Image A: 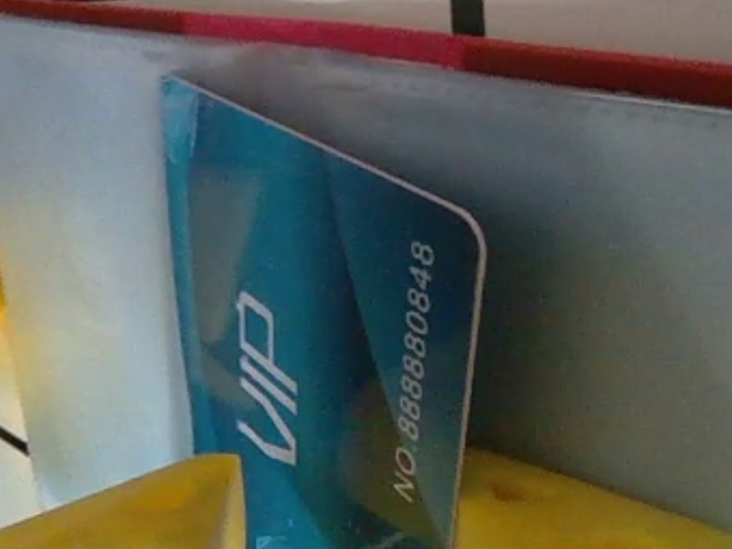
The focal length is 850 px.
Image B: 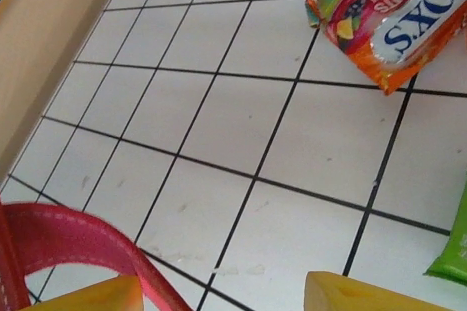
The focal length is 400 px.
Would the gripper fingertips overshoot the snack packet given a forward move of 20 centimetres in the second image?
No.
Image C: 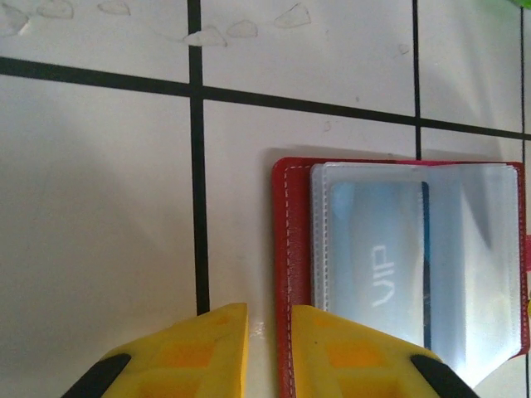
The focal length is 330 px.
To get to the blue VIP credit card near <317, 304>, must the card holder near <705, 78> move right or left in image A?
left
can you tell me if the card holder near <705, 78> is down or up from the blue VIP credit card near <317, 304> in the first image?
up
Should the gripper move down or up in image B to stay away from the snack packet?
down
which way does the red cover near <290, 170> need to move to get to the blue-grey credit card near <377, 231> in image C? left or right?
right
